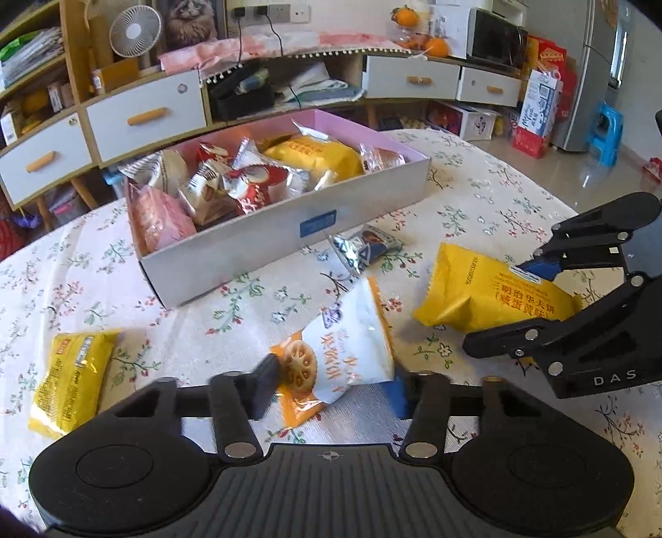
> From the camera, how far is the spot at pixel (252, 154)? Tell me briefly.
From the viewpoint of this photo, the spot at pixel (252, 154) is 10.3in away.
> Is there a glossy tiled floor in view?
yes
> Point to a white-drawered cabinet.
(145, 118)
